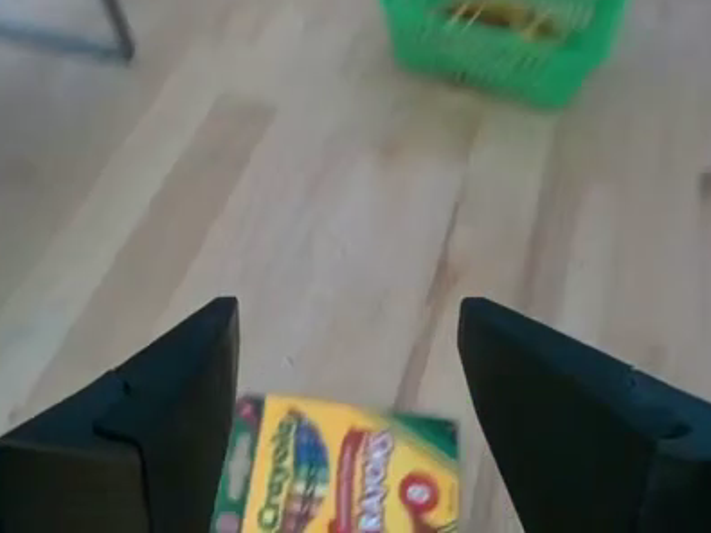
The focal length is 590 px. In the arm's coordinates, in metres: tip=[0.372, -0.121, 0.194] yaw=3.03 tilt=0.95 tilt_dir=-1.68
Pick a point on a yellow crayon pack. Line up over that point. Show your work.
Yellow crayon pack: at (339, 469)
Where the gripper would land: (323, 497)
Error right in the image ≈ 0.008 m
Error up in the image ≈ 0.013 m
Image right, in the arm's axes = (cos(yaw), sin(yaw)) = (cos(3.03), sin(3.03)) = (-0.994, 0.111)
Image up, in the arm's axes = (-sin(yaw), cos(yaw)) = (-0.111, -0.994)
Move = error right × image right + error up × image up = 0.008 × (-0.994, 0.111) + 0.013 × (-0.111, -0.994) = (-0.009, -0.012) m
Target = tip + move = (0.372, -0.121) + (-0.009, -0.012) = (0.363, -0.133) m
Distance to move = √((-0.009)² + (-0.012)²) = 0.015 m
Lined up before moving (within 0.02 m)? 0.015 < 0.02, so yes
